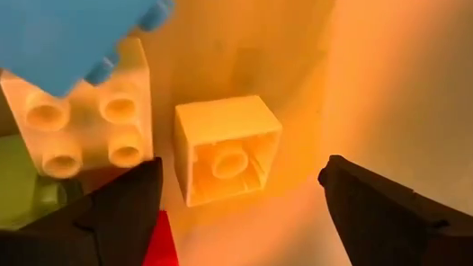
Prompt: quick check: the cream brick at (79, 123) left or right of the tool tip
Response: left

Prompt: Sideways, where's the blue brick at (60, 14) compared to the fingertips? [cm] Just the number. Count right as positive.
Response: -3.5

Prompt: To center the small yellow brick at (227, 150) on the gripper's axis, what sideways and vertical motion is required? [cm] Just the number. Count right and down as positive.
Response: [-0.6, -1.1]

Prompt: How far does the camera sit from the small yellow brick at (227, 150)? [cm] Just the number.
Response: 9.8

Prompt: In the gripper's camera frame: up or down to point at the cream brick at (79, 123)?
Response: up

